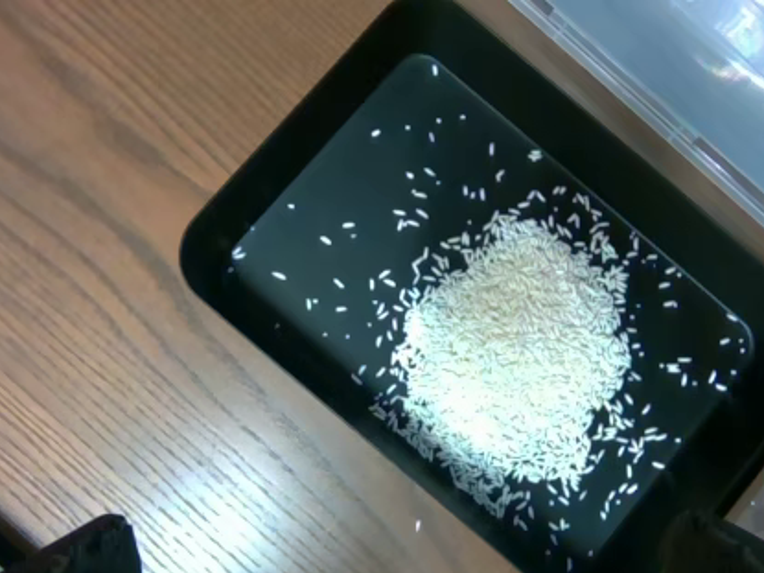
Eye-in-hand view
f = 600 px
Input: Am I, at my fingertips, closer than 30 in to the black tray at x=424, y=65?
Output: Yep
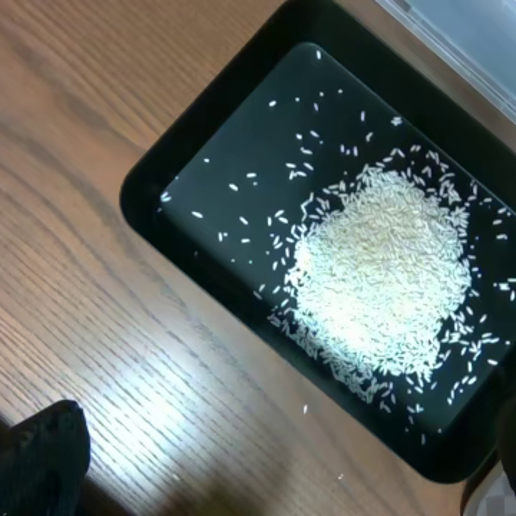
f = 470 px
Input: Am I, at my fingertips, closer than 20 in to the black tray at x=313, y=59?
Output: Yep
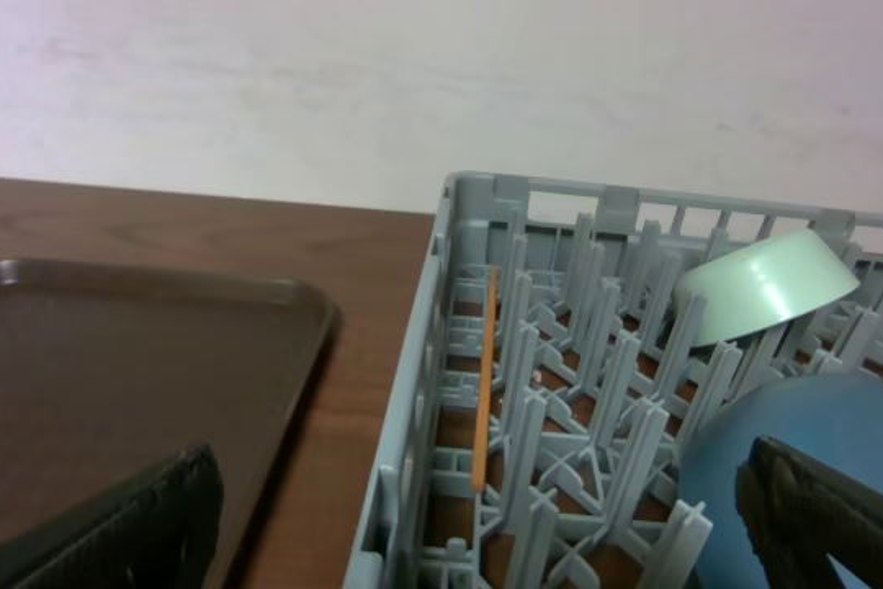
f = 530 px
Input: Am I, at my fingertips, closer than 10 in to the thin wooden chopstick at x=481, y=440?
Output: Yep
